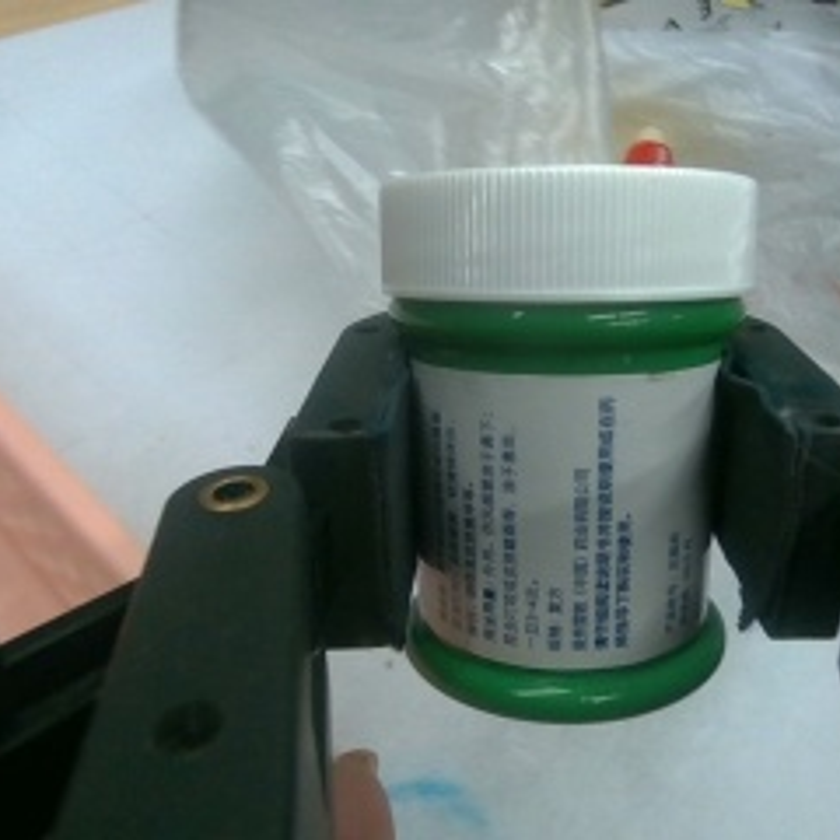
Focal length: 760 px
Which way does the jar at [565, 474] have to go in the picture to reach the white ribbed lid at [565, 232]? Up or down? Up.
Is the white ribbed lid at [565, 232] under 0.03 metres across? Yes.
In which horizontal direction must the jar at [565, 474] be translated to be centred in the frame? Left.
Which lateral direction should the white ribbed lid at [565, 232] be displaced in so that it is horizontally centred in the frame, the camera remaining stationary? Left.
